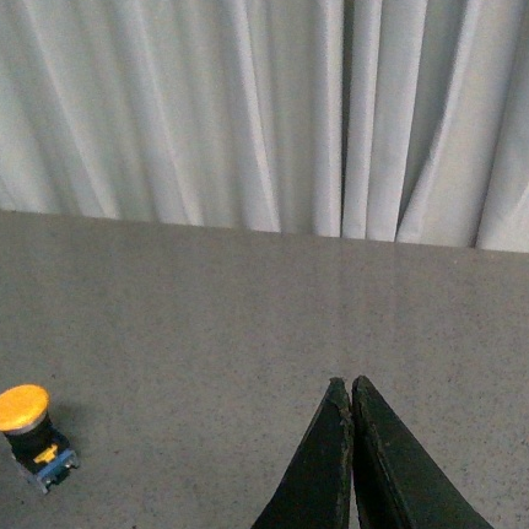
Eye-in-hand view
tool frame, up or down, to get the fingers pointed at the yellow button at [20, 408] down
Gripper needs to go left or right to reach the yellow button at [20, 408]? left
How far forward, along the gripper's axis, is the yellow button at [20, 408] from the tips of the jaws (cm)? 15.5
